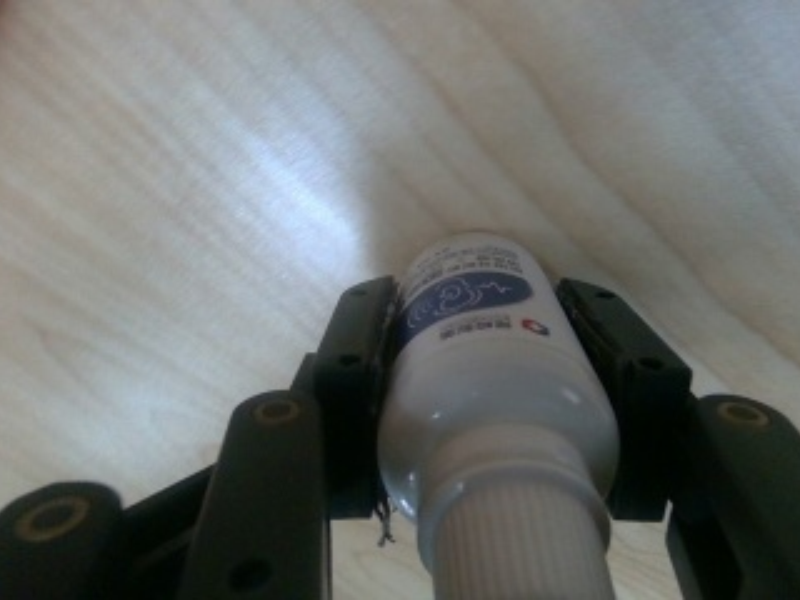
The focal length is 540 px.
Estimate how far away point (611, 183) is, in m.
0.101
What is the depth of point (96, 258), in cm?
11.4
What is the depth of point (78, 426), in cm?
13.5
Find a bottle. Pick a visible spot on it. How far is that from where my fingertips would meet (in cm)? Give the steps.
Where the fingertips would meet: pixel (464, 341), depth ≈ 11.2 cm
Bottle: pixel (498, 426), depth ≈ 6.5 cm
Ahead = object depth - fingertip depth = 6.5 - 11.2 = -4.7 cm
Right of the fingertips ≈ 0.0 cm
Down from the fingertips ≈ 0.7 cm
Straight-line distance = √(ahead² + right² + down²) = √((-4.7)² + 0.0² + 0.7²) = 4.8 cm
